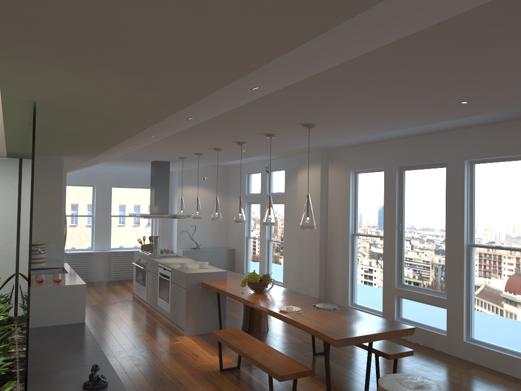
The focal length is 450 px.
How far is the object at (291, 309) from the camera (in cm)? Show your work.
Opposite edges: (279, 309), (300, 309)
Real size ≈ 21.7 cm
Size in pixels = 300 - 279 = 21 px
Depth = focal length · real size / size in pixels = 450 · 21.7 / 21 = 465.0 cm
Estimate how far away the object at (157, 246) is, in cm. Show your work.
Opposite edges: (156, 235), (156, 257)
Real size ≈ 37.3 cm
Size in pixels = 257 - 235 = 22 px
Depth = focal length · real size / size in pixels = 450 · 37.3 / 22 = 763.0 cm
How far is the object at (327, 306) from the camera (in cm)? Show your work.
Opposite edges: (315, 304), (337, 307)
Real size ≈ 22.8 cm
Size in pixels = √((337 - 315)² + (307 - 304)²) = 22 px
Depth = focal length · real size / size in pixels = 450 · 22.8 / 22 = 466.4 cm
